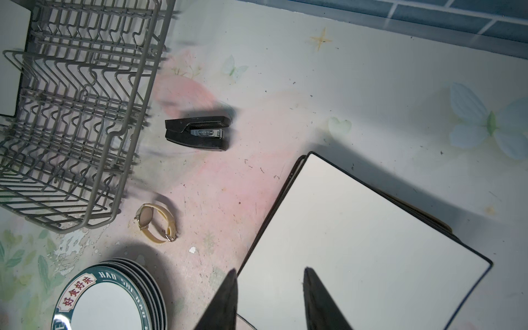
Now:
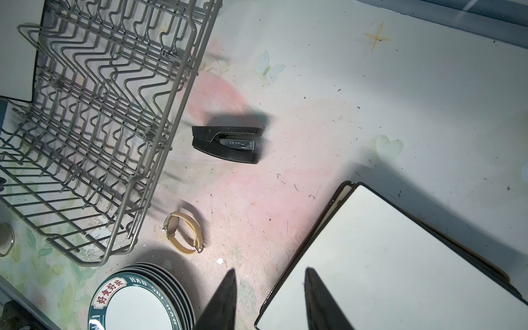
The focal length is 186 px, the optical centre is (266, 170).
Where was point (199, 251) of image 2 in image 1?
[171, 240]
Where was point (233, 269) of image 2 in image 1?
[205, 256]
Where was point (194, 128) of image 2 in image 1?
[167, 121]
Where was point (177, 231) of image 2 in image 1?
[151, 223]
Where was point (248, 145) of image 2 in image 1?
[216, 133]
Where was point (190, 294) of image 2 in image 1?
[162, 288]
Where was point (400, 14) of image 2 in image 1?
[337, 21]
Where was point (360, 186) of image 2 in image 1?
[311, 155]
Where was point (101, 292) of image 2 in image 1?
[68, 292]
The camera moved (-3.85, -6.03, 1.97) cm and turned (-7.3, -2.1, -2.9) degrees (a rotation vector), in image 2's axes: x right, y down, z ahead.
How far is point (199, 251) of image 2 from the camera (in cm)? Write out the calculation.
In image 1: (171, 240)
Lens distortion: small, but non-square pixels can throw off triangulation
Depth by eye: about 28.8 cm
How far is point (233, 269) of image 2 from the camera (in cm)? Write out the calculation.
In image 1: (205, 256)
Lens distortion: small, but non-square pixels can throw off triangulation
Depth by eye: about 29.2 cm
